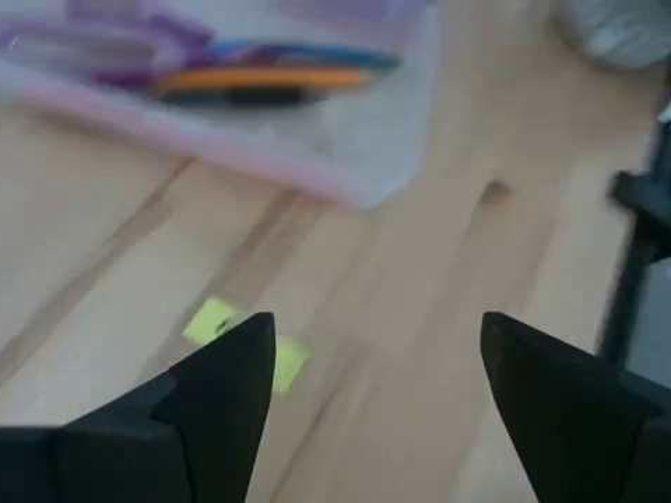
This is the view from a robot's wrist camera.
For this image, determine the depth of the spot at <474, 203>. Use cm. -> About 24.5 centimeters.
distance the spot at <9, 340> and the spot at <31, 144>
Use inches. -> About 3.5 inches apart.
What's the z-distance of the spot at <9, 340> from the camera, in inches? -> That's 6.7 inches.
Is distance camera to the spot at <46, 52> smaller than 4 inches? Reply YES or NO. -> NO
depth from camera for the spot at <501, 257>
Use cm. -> Close to 23.5 centimeters.
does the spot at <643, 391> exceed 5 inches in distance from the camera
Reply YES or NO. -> NO
